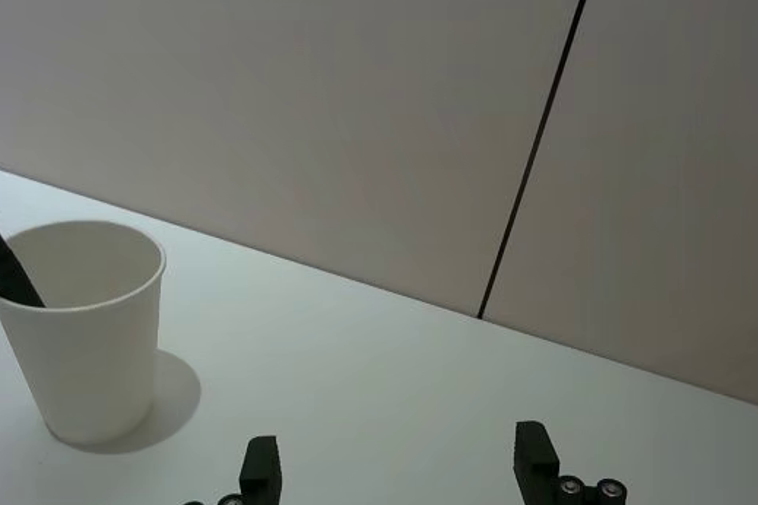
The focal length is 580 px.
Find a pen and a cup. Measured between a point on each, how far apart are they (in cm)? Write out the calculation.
Pen: pixel (2, 273), depth ~ 26.4 cm
Cup: pixel (83, 349), depth ~ 28.8 cm
Gap in the image plane ~ 4.6 cm
Depth gap = 28.8 - 26.4 = 2.4 cm
Distance = sqrt(gap in the image plane**2 + depth gap**2) = sqrt(4.6**2 + 2.4**2) = 5.2 cm
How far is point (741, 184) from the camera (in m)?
0.39
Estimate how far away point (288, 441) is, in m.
0.38
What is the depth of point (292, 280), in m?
0.52
